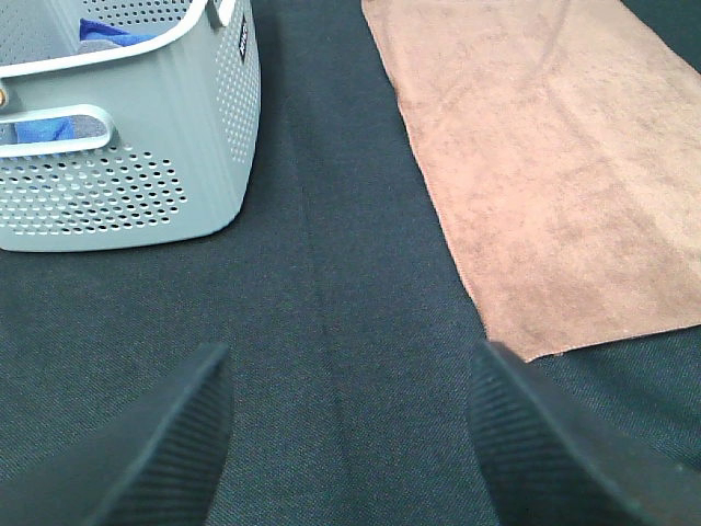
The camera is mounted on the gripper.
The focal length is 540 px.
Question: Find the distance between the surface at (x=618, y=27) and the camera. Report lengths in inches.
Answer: approximately 25.5 in

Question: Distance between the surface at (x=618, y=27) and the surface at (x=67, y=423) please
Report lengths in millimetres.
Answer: approximately 692 mm

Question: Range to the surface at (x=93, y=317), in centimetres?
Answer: approximately 42.9 cm

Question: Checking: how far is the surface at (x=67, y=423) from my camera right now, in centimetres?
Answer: approximately 37.4 cm

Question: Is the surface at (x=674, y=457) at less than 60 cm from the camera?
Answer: yes

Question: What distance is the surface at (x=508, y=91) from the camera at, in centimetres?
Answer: approximately 58.3 cm

